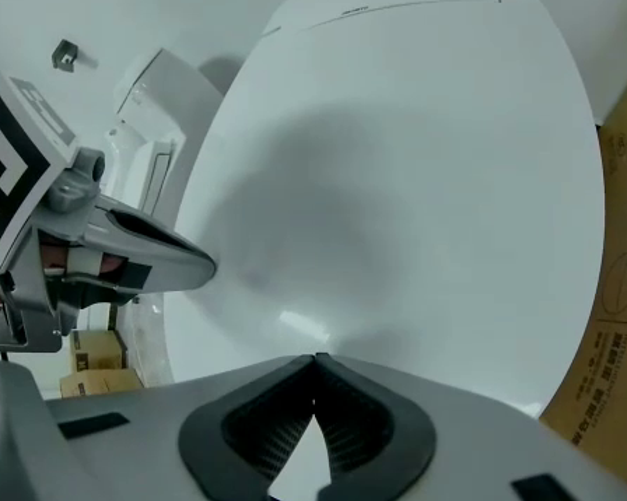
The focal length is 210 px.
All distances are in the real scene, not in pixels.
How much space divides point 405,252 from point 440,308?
0.127 feet

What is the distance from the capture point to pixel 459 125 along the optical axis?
4.51 inches

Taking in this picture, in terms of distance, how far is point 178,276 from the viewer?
140 millimetres

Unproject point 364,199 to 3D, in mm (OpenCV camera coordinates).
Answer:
(35, -35, 140)

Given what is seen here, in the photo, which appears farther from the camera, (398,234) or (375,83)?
(375,83)

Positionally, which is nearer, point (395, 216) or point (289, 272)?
point (395, 216)

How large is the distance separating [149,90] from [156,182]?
0.276 m

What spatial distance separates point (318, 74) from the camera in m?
0.183

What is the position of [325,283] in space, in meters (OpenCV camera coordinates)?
(0.008, 0.022, 0.142)

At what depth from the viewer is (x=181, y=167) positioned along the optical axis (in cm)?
59.3

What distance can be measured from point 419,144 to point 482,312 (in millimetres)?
113

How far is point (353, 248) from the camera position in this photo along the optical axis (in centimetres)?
13.8

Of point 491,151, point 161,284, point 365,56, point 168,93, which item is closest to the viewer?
point 491,151

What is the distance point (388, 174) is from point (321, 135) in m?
0.071

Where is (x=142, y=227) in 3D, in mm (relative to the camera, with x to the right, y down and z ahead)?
(-136, -18, 142)

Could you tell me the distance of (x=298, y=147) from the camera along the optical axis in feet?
0.575

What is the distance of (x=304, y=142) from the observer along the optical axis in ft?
0.569

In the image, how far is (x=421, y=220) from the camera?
0.121 metres

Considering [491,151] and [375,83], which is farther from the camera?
[375,83]

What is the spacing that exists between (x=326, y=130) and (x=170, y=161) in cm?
64.4

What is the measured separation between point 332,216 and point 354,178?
32mm

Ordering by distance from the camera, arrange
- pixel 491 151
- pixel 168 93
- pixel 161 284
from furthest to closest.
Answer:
pixel 168 93
pixel 161 284
pixel 491 151

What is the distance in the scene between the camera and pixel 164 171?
56.3 cm
